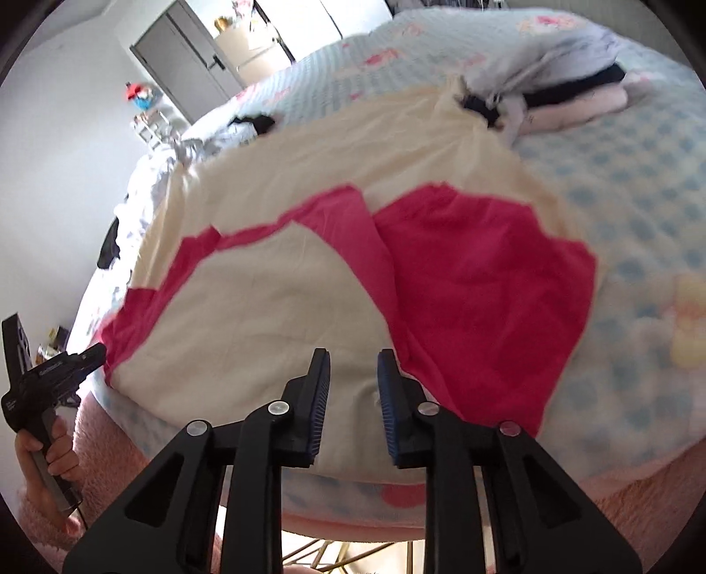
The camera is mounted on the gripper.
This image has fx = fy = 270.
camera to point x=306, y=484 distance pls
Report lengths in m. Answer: 0.131 m
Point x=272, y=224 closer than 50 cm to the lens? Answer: yes
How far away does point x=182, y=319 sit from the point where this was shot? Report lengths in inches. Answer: 9.2 in
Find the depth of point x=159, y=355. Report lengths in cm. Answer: 22.2 cm
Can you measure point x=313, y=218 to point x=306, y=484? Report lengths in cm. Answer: 19.4 cm
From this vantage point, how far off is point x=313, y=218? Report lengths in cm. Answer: 21.3 cm
